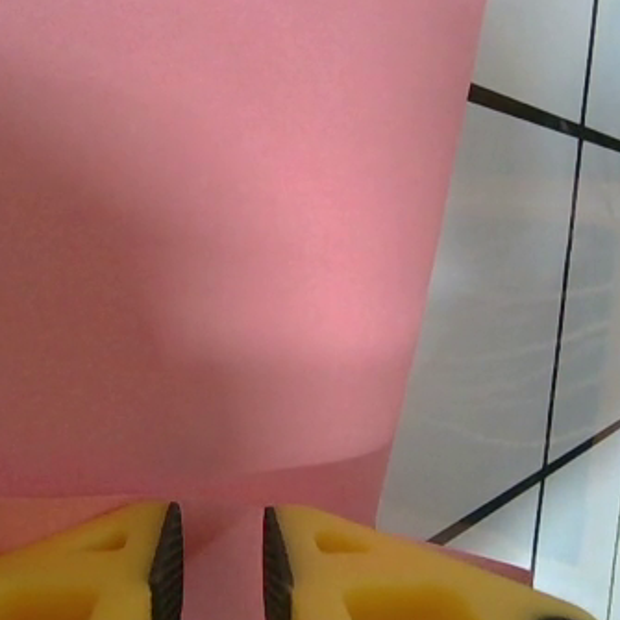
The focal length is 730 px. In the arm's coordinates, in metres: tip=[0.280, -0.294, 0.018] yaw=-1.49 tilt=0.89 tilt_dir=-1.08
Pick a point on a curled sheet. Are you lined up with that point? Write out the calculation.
Curled sheet: pixel (204, 73)
Spot straight below the gripper: (166, 512)
Error right in the image: about 0.007 m
Error up in the image: about 0.060 m
Image right, in the arm's axes = (cos(yaw), sin(yaw)) = (cos(-1.49), sin(-1.49)) = (0.081, -0.997)
Image up, in the arm's axes = (-sin(yaw), cos(yaw)) = (0.997, 0.081)
Move = error right * image right + error up * image up = 0.007 * (0.081, -0.997) + 0.060 * (0.997, 0.081) = (0.060, -0.002) m
New position = tip + move = (0.280, -0.294) + (0.060, -0.002) = (0.340, -0.296) m
Distance to move = sqrt(0.060^2 + (-0.002)^2) = 0.060 m
Lined up (within 0.02 m)? 0.060 >= 0.02, so no
